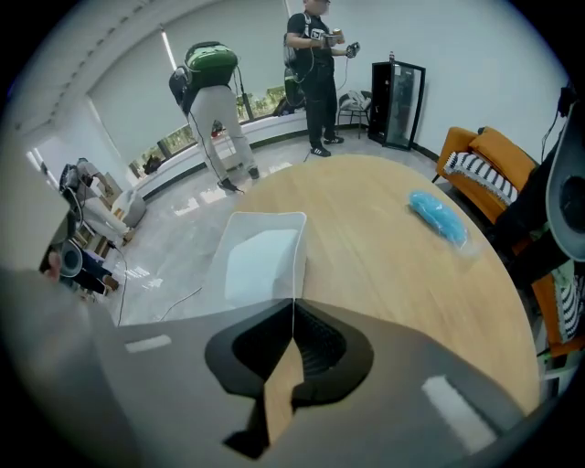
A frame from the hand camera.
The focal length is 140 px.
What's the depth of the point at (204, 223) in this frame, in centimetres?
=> 100.2
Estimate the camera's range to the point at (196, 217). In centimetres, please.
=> 108.3
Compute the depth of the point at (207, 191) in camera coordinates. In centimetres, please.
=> 135.4
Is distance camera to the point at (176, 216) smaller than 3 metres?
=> Yes.
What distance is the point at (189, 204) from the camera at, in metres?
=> 1.269
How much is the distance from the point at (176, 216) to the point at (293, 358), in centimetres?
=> 165.6
